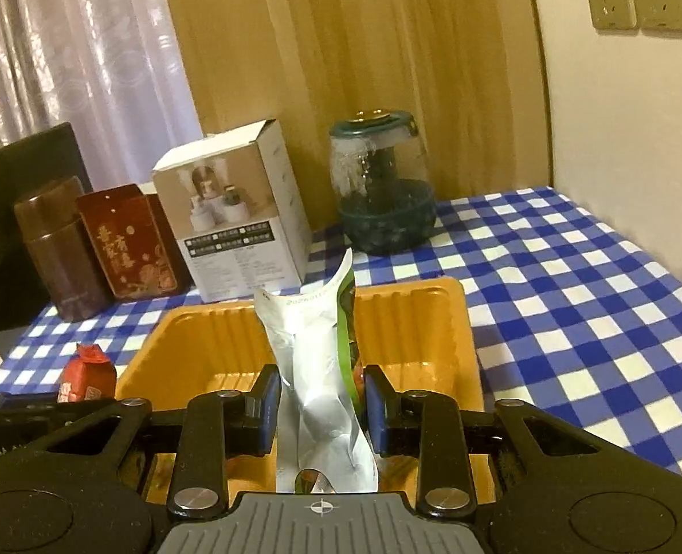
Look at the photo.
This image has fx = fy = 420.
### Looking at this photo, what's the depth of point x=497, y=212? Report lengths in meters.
0.573 m

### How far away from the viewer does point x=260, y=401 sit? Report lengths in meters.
0.101 m

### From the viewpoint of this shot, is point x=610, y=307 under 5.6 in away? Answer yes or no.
no

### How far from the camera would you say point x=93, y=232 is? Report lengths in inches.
19.9 in

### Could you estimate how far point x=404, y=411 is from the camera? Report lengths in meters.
0.096 m

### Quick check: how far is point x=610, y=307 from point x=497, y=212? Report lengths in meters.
0.255 m

